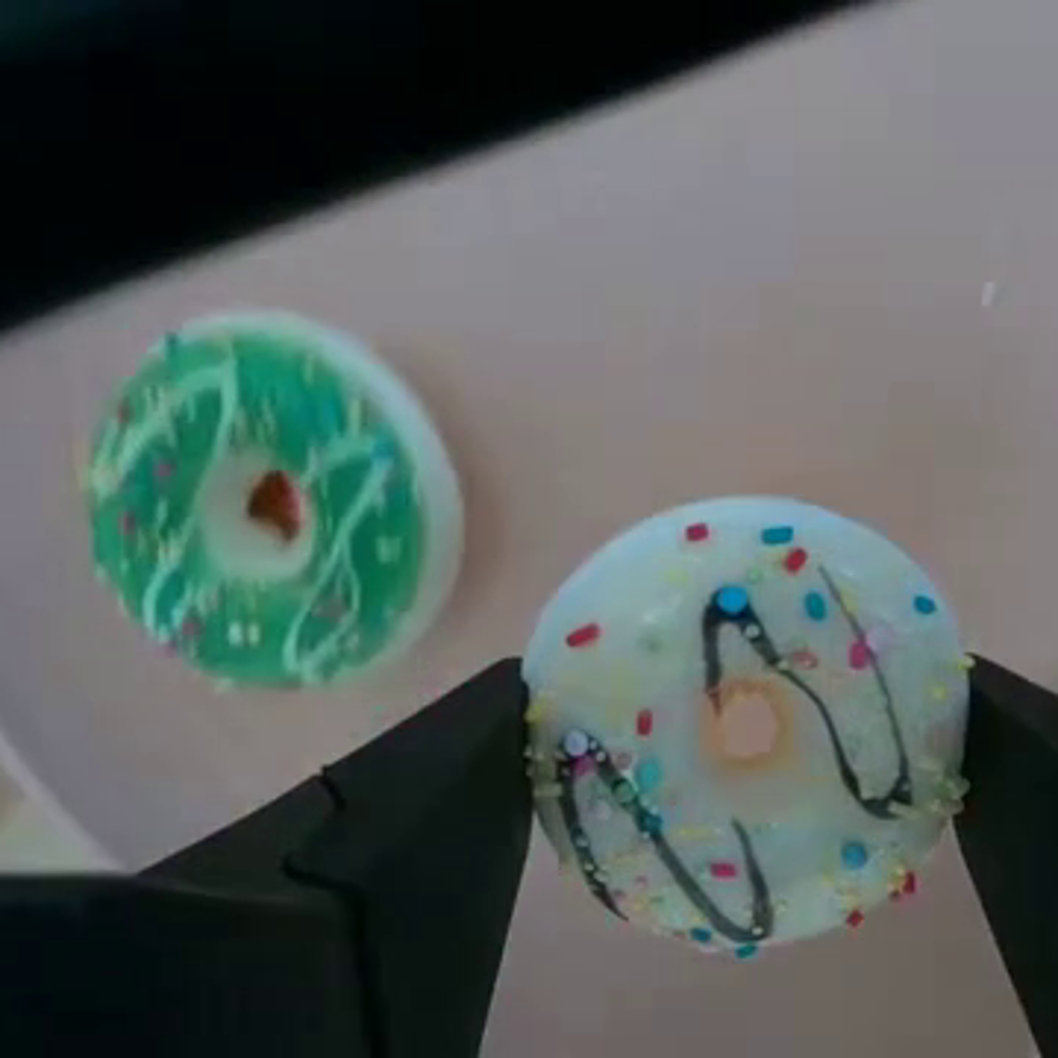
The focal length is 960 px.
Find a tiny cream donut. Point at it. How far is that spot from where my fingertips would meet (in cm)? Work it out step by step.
Where the fingertips would meet: pixel (748, 705), depth ≈ 11.0 cm
Tiny cream donut: pixel (747, 662), depth ≈ 9.2 cm
Forward = object depth - fingertip depth = 9.2 - 11.0 = -1.8 cm
Right of the fingertips ≈ -0.2 cm
Down from the fingertips ≈ -0.7 cm
Total distance = √(forward² + right² + down²) = √((-1.8)² + (-0.2)² + (-0.7)²) = 1.9 cm
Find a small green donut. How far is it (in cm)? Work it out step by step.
Position in the image: (271, 480)
Edge pixels: (130, 380), (420, 634)
Size in pixels = √((420 - 130)² + (634 - 380)²) = 386 px
True size ≈ 4.9 cm
Depth = focal length · true size / size in pixels = 960 · 4.9 / 386 = 12.2 cm
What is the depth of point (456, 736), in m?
0.08
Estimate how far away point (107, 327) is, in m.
0.13
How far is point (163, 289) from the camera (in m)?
0.13
